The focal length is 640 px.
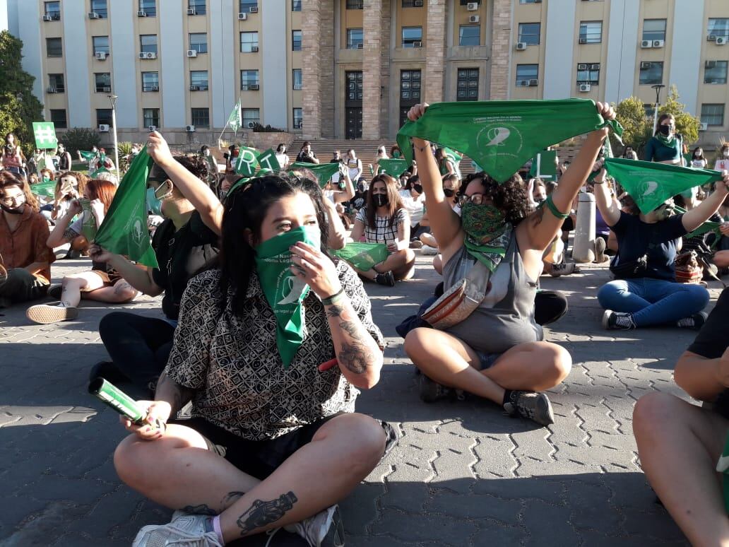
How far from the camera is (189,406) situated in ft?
12.6

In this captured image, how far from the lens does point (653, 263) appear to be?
620cm

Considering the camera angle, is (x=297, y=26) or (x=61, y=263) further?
(x=297, y=26)

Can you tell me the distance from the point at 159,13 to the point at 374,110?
17376mm

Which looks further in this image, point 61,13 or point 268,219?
point 61,13

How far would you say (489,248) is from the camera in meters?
3.80

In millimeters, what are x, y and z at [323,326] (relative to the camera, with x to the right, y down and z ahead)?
(-163, 208, 2529)

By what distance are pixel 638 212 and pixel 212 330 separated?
495 centimetres

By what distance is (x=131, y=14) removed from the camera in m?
45.0

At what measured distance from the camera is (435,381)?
392 cm

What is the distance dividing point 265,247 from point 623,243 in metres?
4.75

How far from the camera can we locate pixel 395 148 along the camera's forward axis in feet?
74.1

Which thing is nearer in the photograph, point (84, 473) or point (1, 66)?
point (84, 473)

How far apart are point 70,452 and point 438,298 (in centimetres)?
225

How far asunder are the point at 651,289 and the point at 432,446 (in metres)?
3.81

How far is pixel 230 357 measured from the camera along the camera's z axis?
247 cm

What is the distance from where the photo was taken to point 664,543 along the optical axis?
8.09 feet

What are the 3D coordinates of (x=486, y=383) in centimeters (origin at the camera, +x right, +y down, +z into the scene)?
(72, 65, 377)

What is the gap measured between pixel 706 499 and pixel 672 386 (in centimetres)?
257

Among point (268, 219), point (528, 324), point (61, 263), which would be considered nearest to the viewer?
point (268, 219)

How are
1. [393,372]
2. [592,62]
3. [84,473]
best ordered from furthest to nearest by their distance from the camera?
[592,62] → [393,372] → [84,473]

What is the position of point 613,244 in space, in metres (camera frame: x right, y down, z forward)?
(3.20, -0.38, 8.22)

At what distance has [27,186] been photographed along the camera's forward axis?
6.84 meters
